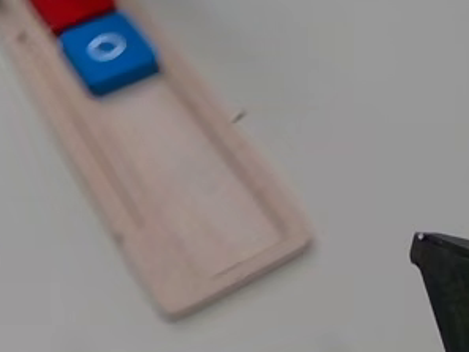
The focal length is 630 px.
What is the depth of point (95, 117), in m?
0.24
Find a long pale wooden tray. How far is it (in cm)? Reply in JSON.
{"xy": [199, 213], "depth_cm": 22.0}
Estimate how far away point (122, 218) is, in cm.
21.7
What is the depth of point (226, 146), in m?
0.23
